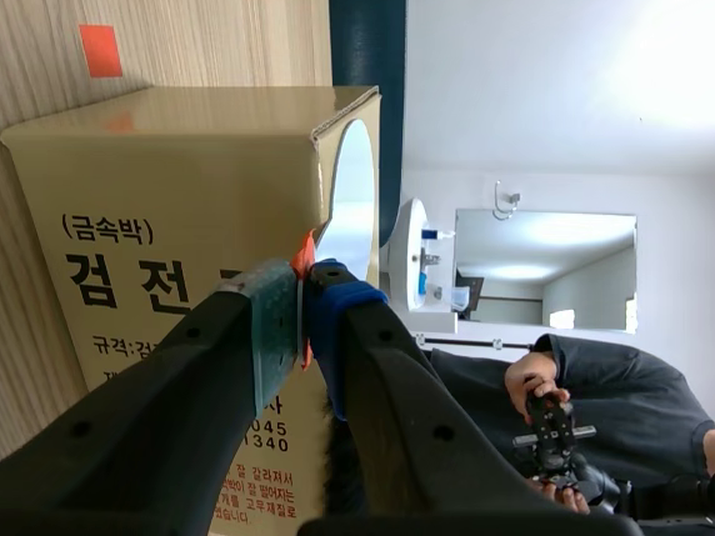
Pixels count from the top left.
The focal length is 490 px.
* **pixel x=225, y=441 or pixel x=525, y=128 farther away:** pixel x=525, y=128
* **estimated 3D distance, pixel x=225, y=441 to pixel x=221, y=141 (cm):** 8.1
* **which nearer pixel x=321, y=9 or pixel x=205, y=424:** pixel x=205, y=424
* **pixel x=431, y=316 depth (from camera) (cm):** 230.2
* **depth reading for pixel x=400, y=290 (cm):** 228.9
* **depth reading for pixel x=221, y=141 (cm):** 13.4
